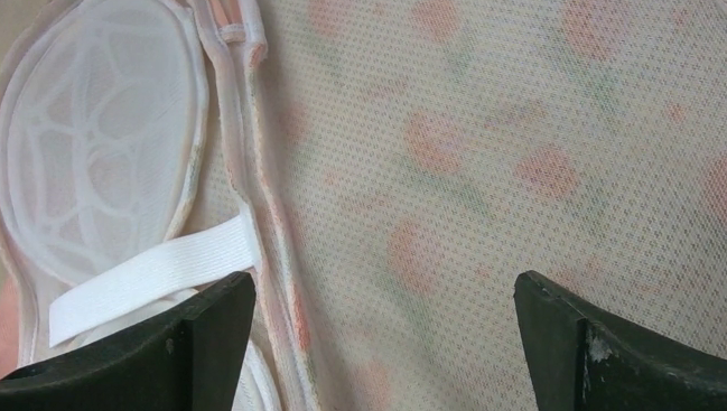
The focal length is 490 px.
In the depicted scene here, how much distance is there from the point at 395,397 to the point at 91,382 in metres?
0.125

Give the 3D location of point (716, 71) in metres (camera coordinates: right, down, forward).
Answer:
(0.109, -0.042, 0.145)

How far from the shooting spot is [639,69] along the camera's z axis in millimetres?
155

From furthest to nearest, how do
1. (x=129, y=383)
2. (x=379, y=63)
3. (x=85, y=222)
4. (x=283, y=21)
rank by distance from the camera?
(x=85, y=222)
(x=283, y=21)
(x=379, y=63)
(x=129, y=383)

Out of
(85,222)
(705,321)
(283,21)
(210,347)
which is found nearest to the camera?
(210,347)

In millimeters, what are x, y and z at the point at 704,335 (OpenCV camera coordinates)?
(99, 38, 133)

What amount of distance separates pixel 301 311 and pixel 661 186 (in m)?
0.130

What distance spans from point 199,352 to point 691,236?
0.141 metres

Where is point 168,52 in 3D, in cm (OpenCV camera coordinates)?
(-9.2, -7.2, 23.6)

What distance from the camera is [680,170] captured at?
0.145 meters

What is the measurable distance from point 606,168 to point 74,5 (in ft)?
0.890

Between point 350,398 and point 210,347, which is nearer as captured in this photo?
point 210,347

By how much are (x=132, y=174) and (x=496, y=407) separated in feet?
0.674

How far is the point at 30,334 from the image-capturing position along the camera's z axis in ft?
0.831

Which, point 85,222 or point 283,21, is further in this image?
point 85,222

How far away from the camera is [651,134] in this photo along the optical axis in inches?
5.93

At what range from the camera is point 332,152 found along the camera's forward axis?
0.672 feet

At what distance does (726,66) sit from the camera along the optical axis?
0.471 feet

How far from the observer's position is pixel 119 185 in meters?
0.255

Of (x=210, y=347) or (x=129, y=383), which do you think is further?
(x=210, y=347)

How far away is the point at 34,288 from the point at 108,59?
0.413 ft

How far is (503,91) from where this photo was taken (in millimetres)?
175

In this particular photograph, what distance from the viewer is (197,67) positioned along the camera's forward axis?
0.216 meters
